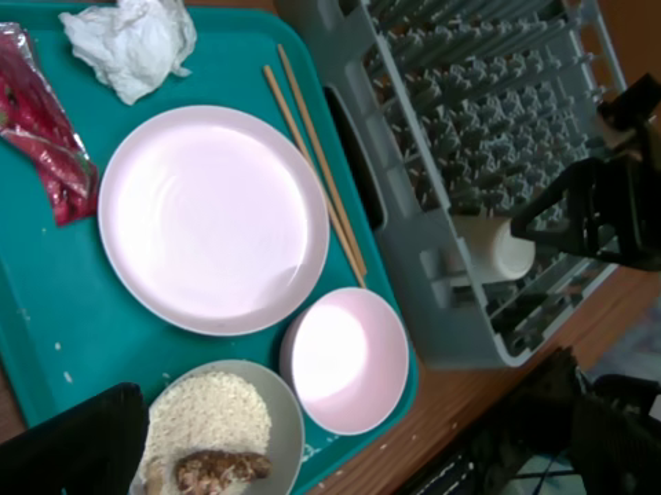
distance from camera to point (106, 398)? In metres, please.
0.09 m.
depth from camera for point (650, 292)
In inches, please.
32 in.
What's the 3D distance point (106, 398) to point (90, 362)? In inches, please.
10 in.
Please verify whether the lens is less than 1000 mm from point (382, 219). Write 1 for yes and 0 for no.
1
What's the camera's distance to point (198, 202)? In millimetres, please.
373 mm.
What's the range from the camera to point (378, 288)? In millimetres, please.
454 mm.
